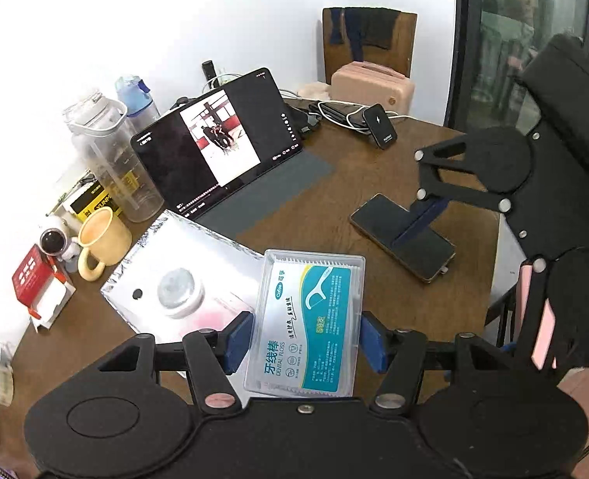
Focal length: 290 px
[request] Is point (324, 245) nearer to the camera than point (484, 106), or the other way round?
[reply] Point (324, 245).
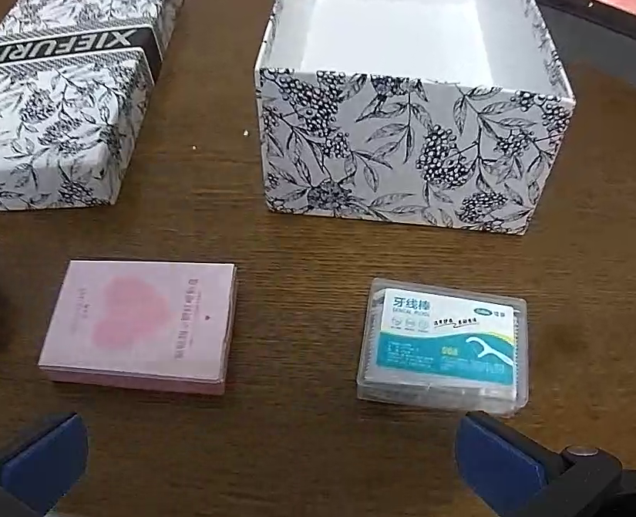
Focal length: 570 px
[request] Is point (159, 79) nearer to the camera than point (332, 490), or the other way round?
[reply] Point (332, 490).
